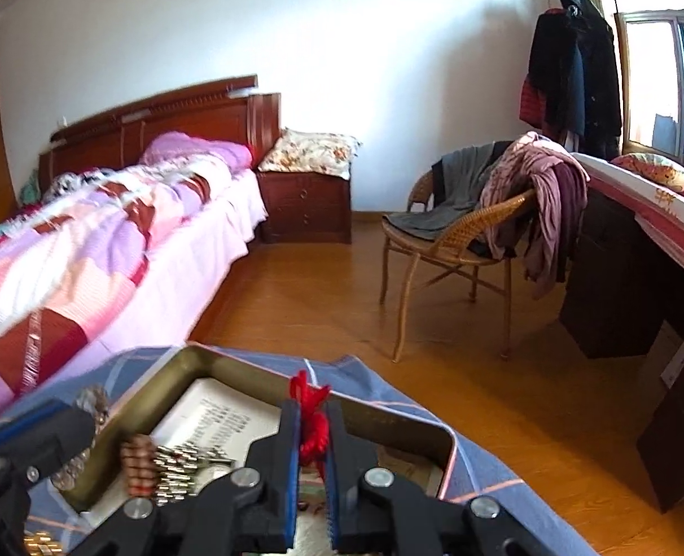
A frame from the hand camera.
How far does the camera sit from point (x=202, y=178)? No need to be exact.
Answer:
I'd say 136 cm.
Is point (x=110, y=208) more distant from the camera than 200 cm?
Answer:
No.
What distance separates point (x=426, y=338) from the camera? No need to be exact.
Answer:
Its depth is about 129 cm.
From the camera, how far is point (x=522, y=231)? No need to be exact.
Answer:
Roughly 91 cm from the viewpoint.
